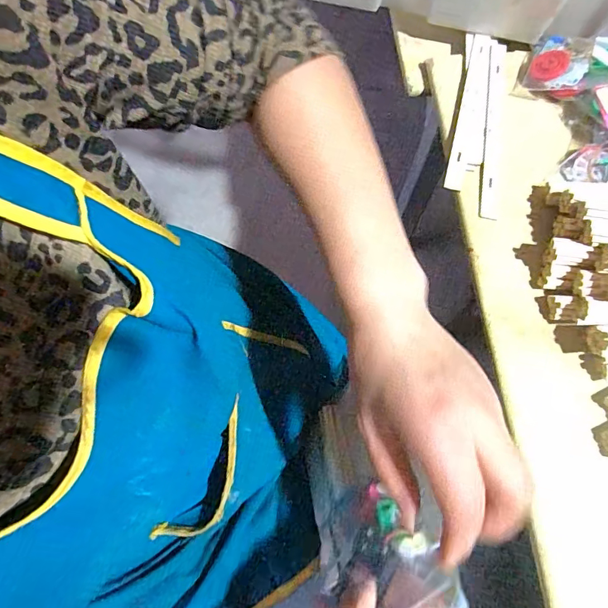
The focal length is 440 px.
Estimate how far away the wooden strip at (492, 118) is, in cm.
42.0
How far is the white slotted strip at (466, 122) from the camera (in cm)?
42.2
